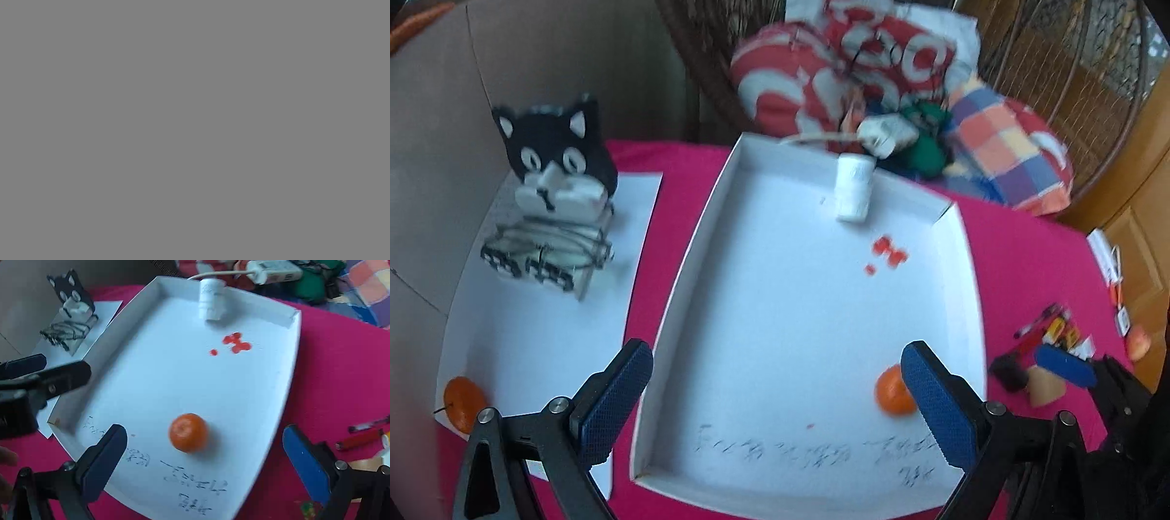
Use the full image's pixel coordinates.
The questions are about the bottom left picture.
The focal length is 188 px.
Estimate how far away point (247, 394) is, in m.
0.222
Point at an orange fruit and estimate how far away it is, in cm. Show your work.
Position in the image: (188, 436)
Edge pixels: (168, 433), (209, 433)
Size in pixels = 209 - 168 = 41 px
Physical size ≈ 4.2 cm
Distance from the camera = focal length * physical size / size in pixels = 188 * 4.2 / 41 = 19.3 cm
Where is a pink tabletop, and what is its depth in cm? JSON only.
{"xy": [358, 378], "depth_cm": 21.3}
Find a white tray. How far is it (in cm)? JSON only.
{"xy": [293, 360], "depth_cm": 19.5}
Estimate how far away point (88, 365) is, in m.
0.117
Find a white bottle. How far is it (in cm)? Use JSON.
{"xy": [211, 303], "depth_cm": 25.6}
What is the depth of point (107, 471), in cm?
7.8
